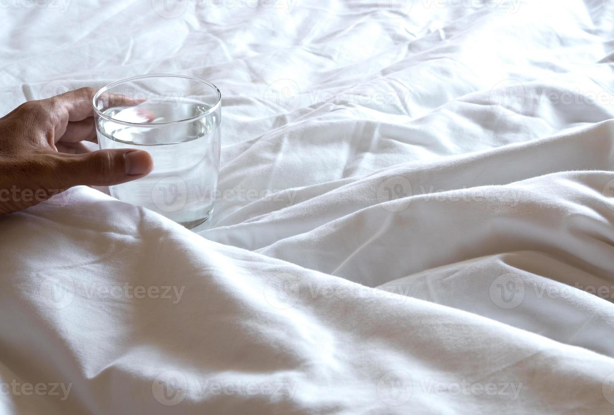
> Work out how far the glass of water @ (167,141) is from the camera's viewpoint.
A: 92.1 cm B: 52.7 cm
B: 52.7 cm
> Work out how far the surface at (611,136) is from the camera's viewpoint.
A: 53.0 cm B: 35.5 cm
A: 53.0 cm
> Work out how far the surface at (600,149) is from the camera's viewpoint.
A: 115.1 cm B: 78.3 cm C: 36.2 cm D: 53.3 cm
D: 53.3 cm
